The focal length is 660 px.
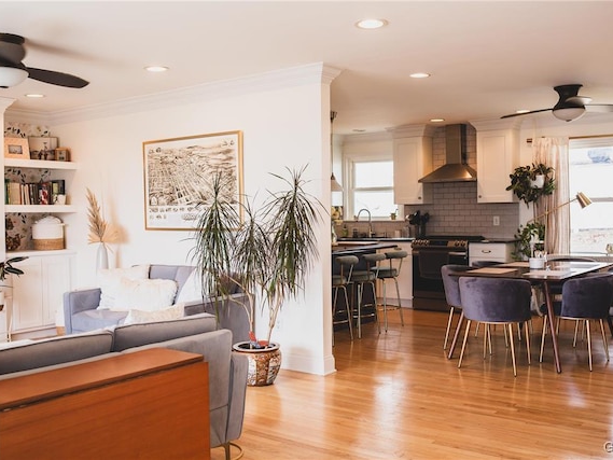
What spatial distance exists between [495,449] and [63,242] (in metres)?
5.61

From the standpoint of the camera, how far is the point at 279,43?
4.63 metres

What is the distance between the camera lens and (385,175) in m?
10.2

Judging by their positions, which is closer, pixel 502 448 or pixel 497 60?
pixel 502 448

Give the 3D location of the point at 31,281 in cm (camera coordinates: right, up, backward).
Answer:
(-299, -56, -714)

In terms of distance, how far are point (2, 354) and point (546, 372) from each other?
4.24 metres

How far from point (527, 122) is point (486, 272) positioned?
3391 millimetres

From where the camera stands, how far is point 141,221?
686 centimetres

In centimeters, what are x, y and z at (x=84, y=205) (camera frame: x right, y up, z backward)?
(-251, 28, -744)

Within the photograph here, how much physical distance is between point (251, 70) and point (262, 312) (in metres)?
2.08

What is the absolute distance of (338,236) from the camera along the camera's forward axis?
10297mm

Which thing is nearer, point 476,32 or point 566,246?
point 476,32

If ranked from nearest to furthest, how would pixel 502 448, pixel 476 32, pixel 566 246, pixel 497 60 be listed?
1. pixel 502 448
2. pixel 476 32
3. pixel 497 60
4. pixel 566 246

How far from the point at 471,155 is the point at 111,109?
4.88 m

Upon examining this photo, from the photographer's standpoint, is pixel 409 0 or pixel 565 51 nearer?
pixel 409 0

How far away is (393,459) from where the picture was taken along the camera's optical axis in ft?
11.7

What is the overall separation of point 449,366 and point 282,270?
1721mm

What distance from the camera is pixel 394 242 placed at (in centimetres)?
931

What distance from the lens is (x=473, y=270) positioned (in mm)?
6053

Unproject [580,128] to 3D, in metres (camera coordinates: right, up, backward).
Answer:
(3.46, 1.28, -8.39)

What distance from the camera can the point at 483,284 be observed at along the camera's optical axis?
541 centimetres

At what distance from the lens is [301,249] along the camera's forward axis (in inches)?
203

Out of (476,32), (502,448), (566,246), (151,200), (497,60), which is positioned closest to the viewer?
(502,448)
